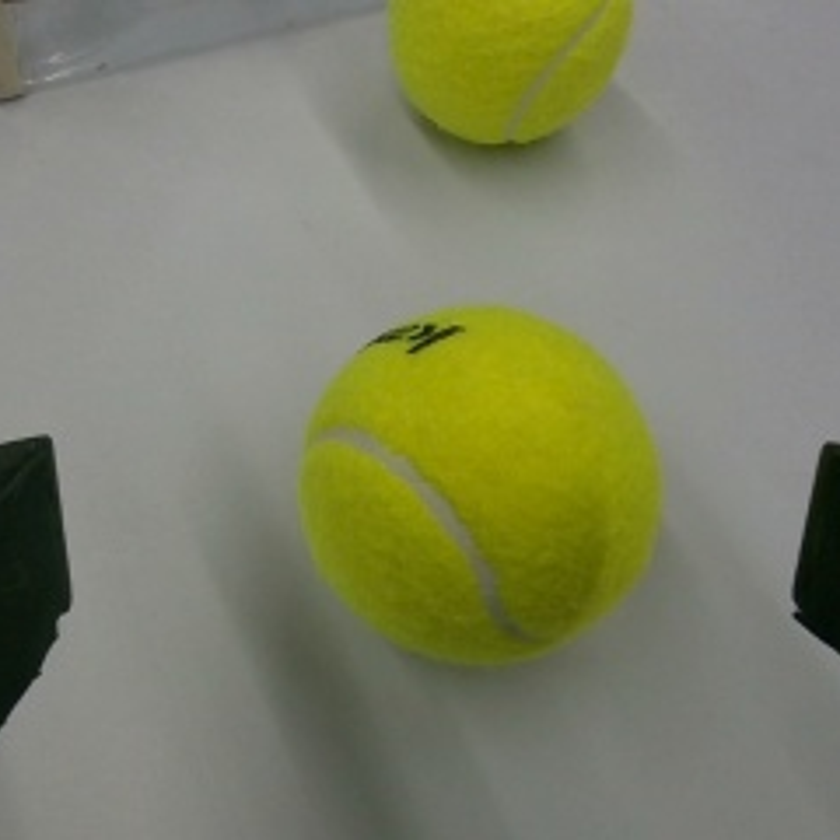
* **the tennis ball seen at (484, 474) est. width:** 5.9cm
* **camera-to-tennis ball seen at (484, 474) distance:** 11.4cm
